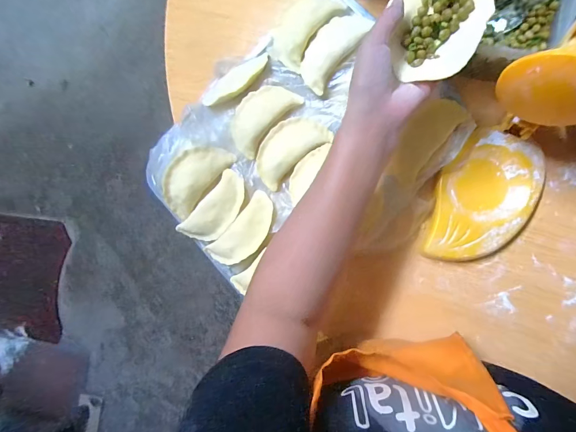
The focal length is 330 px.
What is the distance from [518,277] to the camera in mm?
379

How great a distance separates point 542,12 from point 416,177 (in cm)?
23.1

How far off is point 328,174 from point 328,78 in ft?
0.572

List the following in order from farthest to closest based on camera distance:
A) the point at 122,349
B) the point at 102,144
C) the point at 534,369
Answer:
1. the point at 102,144
2. the point at 122,349
3. the point at 534,369

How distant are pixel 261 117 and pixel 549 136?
1.179 ft

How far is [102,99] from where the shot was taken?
61.35 inches

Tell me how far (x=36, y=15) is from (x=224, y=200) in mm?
1648

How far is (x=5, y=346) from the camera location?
1529 millimetres

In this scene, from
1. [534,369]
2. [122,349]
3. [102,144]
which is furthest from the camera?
[102,144]

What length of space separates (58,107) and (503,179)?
5.741 ft

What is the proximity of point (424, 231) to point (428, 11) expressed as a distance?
9.67 inches

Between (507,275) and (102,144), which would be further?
(102,144)

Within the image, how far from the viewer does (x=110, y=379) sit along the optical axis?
1.400m

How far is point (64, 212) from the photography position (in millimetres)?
1517

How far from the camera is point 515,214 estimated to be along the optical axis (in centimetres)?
36.7

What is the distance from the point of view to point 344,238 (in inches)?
12.26

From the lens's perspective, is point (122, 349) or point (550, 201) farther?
point (122, 349)

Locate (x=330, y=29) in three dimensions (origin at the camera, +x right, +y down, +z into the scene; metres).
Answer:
(0.057, -0.240, 0.415)

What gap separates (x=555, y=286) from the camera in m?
0.365

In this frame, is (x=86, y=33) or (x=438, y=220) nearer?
(x=438, y=220)

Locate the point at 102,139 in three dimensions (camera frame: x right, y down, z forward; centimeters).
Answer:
(-83.7, -35.2, 160.8)

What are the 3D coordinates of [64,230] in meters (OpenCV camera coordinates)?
(-0.939, 0.059, 1.509)

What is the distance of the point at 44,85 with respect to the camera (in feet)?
4.907
